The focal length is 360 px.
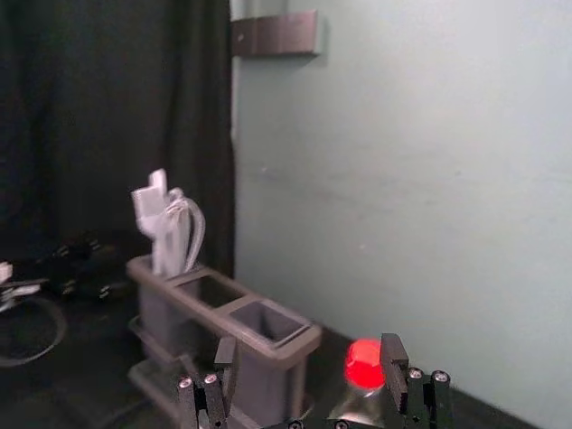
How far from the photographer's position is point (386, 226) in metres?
0.82

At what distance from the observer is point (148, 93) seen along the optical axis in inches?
34.98

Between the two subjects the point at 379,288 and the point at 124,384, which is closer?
the point at 124,384

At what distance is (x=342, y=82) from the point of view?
81.0 centimetres

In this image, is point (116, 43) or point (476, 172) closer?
point (476, 172)

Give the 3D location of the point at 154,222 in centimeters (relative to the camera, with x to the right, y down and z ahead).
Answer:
(-14.3, 0.9, 38.5)

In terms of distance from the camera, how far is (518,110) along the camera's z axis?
62.2cm

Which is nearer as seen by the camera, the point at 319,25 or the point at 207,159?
the point at 319,25

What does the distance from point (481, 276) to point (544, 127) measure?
300 mm

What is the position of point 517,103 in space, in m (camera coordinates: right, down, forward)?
(0.406, -0.196, 0.621)

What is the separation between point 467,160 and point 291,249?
1.665 feet

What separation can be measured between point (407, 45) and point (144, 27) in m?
0.60

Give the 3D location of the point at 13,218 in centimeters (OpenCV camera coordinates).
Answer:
(-60.3, 0.8, 77.7)

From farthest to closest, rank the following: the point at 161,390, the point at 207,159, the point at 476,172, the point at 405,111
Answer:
the point at 207,159, the point at 405,111, the point at 476,172, the point at 161,390

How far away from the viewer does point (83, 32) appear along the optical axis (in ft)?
2.52

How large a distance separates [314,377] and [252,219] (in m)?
0.64

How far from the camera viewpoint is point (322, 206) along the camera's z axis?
35.97 inches

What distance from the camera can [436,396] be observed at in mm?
120

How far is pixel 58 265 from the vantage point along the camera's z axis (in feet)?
1.53

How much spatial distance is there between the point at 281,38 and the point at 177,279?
0.67 meters

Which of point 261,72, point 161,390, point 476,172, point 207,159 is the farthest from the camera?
point 207,159

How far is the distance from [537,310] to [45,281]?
32.14 inches

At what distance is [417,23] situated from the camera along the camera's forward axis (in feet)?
2.26
